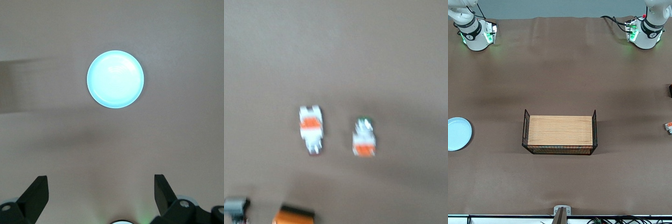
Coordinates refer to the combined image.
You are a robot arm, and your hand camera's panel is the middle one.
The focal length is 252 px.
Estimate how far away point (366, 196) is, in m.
0.500
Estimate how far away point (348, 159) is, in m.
0.480
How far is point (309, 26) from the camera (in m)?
0.415
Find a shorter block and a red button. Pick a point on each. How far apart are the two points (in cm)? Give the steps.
Shorter block: pixel (363, 136), depth ≈ 43.8 cm
Red button: pixel (311, 124), depth ≈ 43.4 cm
Difference across the image ≈ 9.3 cm
Depth difference = 43.8 − 43.4 = 0.4 cm
Distance = √(difference across the image² + depth difference²) = √(9.3² + 0.4²) = 9.3 cm
